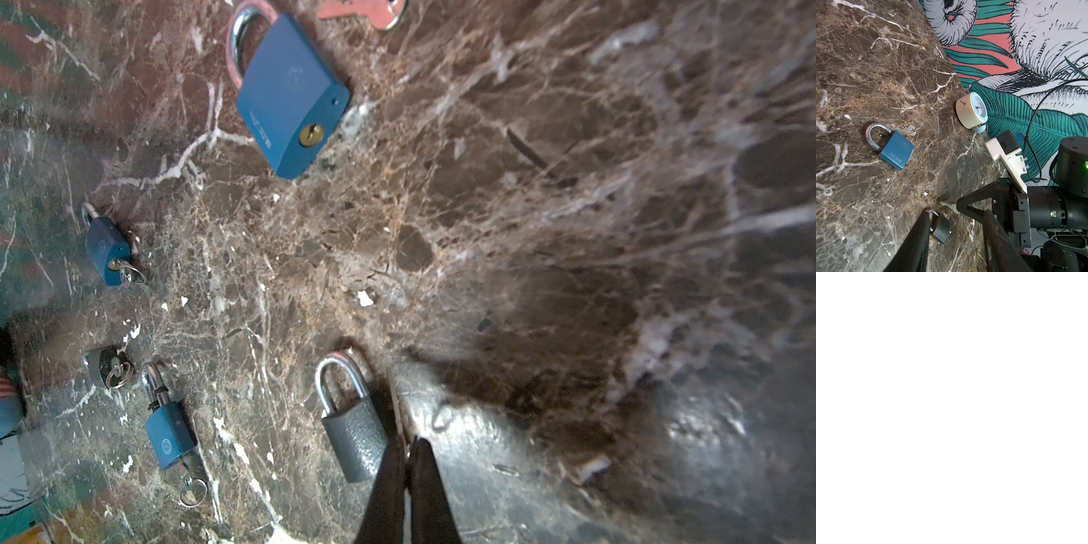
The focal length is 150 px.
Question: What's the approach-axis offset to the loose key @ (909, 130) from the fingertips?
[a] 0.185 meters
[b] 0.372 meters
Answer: a

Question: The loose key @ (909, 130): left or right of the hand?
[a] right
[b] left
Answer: b

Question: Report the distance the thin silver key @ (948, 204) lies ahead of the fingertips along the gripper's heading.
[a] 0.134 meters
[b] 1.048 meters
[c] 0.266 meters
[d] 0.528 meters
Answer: a

